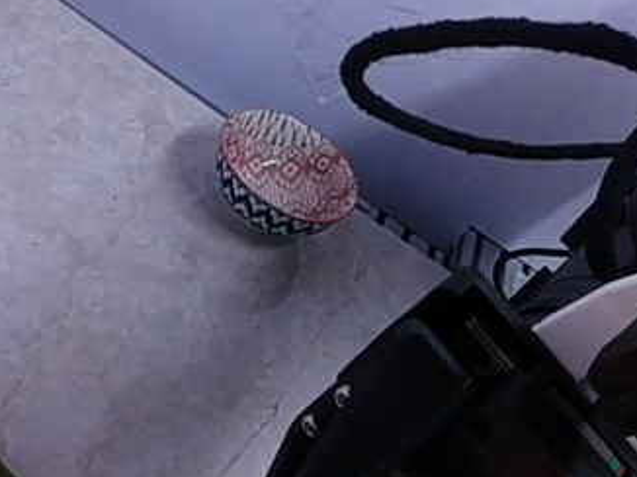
As far as I can tell, the spot at column 213, row 370 is 16.8 in from the camera.
The spot at column 79, row 243 and the spot at column 438, row 223 differ in depth, and the closer of them is the spot at column 79, row 243.
The image puts the spot at column 73, row 360 at a depth of 15.0 in.
The distance separating the spot at column 213, row 370 and the spot at column 438, row 223 is roughly 13.8 in.
The camera is separated from the spot at column 145, row 438 by 14.6 in.
In the real scene, the spot at column 73, row 360 and the spot at column 145, row 438 are separated by 2.4 in, point to point.
The range from the camera to the spot at column 296, row 302 is 19.8 in.
The camera sees the spot at column 413, row 147 at a depth of 26.4 in.
